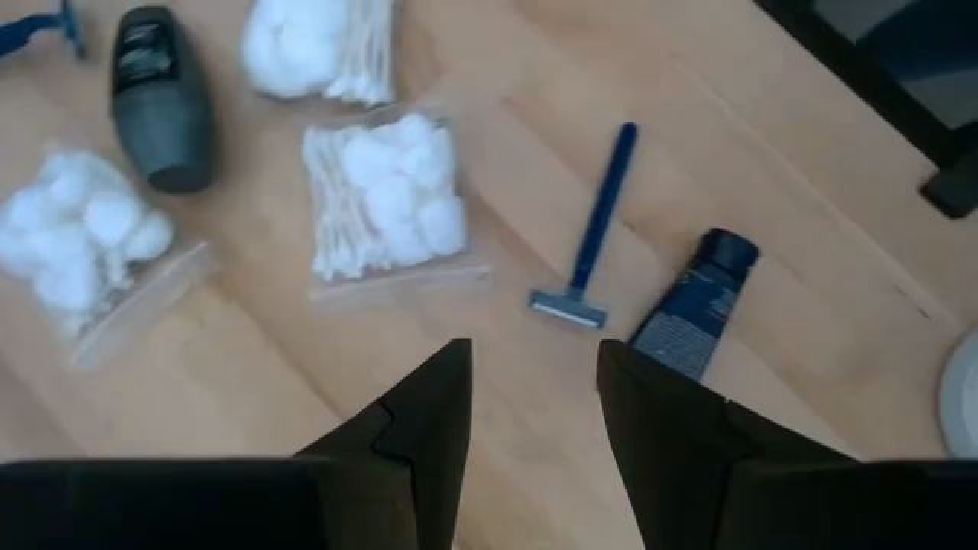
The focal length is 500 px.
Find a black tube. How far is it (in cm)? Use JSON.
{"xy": [691, 295], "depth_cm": 24.7}
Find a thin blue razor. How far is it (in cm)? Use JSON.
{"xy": [595, 229], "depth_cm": 26.5}
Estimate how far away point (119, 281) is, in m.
0.260
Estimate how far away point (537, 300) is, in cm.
25.9
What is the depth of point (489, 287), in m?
0.269
